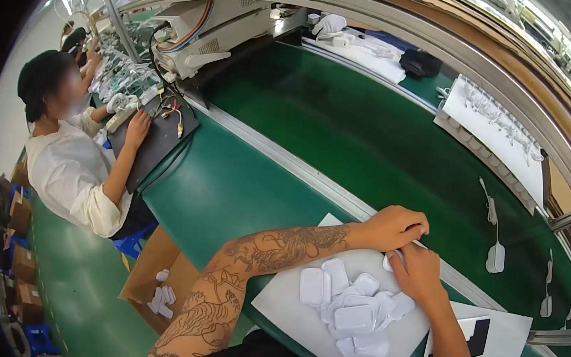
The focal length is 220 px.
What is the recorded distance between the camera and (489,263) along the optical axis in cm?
33.3

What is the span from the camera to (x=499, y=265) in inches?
12.16

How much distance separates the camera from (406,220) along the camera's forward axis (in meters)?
0.344

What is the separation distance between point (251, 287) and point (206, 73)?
23.63 inches

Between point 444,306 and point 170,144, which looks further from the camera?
point 170,144

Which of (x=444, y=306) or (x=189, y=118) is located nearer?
(x=444, y=306)

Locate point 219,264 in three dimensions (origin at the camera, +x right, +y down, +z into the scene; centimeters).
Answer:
(-10.8, 13.3, 31.7)

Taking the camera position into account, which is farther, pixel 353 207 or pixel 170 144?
pixel 170 144

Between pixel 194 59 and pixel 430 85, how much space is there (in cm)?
81.6

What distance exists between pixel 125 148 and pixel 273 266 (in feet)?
1.848

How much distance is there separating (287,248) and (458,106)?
0.689 meters

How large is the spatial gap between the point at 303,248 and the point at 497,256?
1.625ft

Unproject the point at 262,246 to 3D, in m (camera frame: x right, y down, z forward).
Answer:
(-0.041, 0.114, 0.358)

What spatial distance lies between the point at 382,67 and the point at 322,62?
1.102 ft

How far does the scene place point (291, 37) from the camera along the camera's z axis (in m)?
0.722

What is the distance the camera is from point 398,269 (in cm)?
34.3

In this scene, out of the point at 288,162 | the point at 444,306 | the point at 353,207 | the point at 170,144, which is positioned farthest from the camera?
the point at 170,144

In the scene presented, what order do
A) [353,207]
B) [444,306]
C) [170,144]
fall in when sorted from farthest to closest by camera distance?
[170,144], [353,207], [444,306]

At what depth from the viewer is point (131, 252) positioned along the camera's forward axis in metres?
0.869

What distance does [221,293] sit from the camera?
0.261 m

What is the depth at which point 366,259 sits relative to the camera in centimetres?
38.5

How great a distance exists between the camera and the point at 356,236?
1.172 feet

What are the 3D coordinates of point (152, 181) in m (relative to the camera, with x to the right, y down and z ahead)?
(-0.371, -0.001, 0.527)
